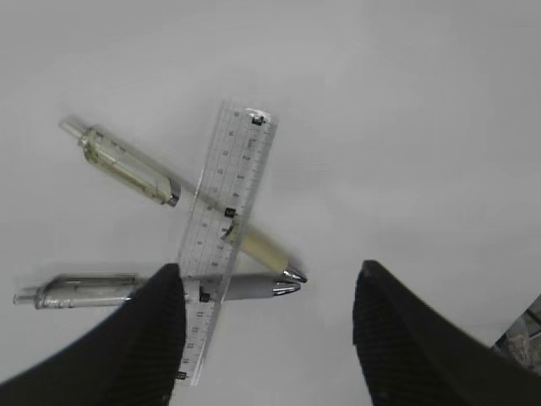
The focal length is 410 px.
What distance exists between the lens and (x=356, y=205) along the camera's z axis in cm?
23.1

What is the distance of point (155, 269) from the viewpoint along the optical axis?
22.8 cm

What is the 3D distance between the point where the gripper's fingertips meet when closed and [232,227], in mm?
97

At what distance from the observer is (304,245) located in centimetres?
23.4

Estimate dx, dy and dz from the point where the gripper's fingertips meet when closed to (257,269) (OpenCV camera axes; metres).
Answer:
(-0.007, 0.022, 0.115)

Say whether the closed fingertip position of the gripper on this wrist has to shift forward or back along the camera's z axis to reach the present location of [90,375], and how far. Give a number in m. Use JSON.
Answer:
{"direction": "back", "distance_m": 0.053}

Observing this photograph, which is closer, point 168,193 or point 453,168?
point 168,193

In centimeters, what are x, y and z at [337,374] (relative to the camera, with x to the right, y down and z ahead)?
(4.1, 11.8, 26.2)

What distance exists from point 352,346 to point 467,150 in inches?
5.29

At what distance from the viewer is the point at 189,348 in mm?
233

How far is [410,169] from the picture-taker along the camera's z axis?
0.23 metres

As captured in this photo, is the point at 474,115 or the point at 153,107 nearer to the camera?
the point at 153,107

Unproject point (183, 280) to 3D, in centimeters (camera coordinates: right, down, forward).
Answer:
(-4.7, 5.0, 22.3)

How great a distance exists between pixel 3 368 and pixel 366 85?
0.827 ft

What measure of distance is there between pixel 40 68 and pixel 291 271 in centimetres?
16.0

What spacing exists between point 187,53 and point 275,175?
7.5 cm

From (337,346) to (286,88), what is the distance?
0.16 metres

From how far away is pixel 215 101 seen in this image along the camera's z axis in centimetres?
20.6

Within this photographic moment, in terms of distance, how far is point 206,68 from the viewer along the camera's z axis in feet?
0.66

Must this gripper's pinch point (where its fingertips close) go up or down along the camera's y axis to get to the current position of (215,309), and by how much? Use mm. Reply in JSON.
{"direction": "down", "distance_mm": 42}

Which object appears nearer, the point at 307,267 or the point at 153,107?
the point at 153,107

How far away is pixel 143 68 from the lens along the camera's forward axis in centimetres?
19.9

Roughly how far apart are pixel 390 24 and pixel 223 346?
0.20 meters

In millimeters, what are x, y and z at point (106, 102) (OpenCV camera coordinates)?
(-80, -40, 201)

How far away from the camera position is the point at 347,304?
249 millimetres
